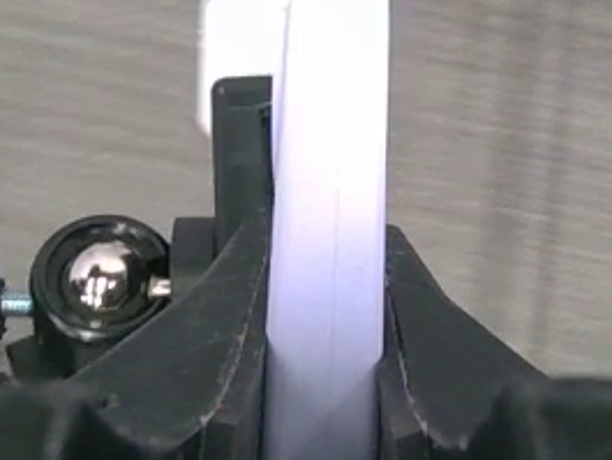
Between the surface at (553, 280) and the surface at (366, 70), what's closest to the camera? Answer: the surface at (366, 70)
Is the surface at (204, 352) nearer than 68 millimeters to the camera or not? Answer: no
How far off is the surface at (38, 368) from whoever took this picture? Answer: 174 millimeters
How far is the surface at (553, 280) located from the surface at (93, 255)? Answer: 234 millimeters
